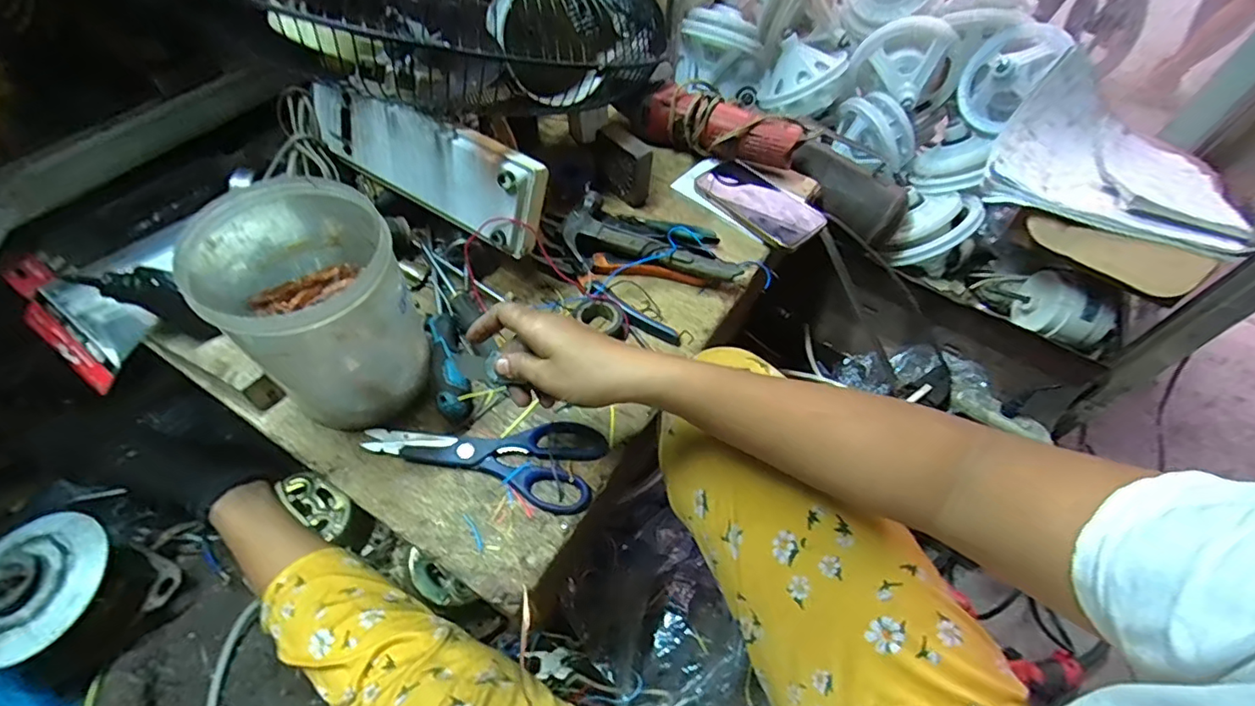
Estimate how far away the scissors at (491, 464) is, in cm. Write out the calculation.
Edges: (364, 431), (587, 508)
Actual size parallel to the image plane ≈ 21.3 cm
Size in the image = sqrt((587 - 364)^2 + (508 - 431)^2) = 236 px
Focal length ≈ 560 px
Distance from the camera = focal length * actual size / size in the image = 560 * 21.3 / 236 = 50.5 cm
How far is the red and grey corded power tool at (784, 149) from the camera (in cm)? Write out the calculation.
Edges: (640, 95), (903, 219)
Actual size parallel to the image plane ≈ 39.7 cm
Size in the image = sqrt((903 - 640)^2 + (219 - 95)^2) = 291 px
Distance from the camera = focal length * actual size / size in the image = 560 * 39.7 / 291 = 76.4 cm
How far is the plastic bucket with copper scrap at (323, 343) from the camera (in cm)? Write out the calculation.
Edges: (211, 202), (419, 393)
Actual size parallel to the image plane ≈ 23.4 cm
Size in the image = sqrt((419 - 211)^2 + (393 - 202)^2) = 282 px
Distance from the camera = focal length * actual size / size in the image = 560 * 23.4 / 282 = 46.5 cm
